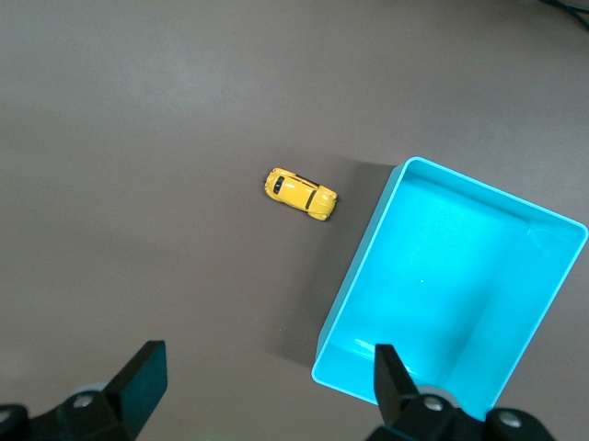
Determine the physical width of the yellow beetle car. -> 4.5 centimetres
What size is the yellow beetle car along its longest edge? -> 10.6 centimetres
